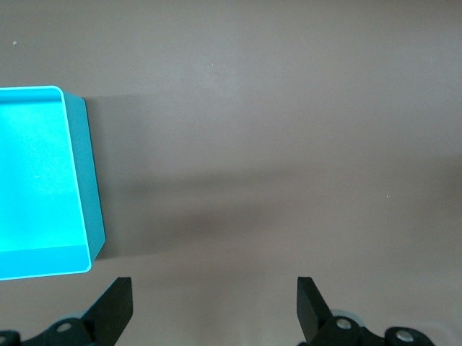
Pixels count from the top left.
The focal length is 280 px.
fingertips → the bin at pixel x=83, y=166 ... 435 mm.
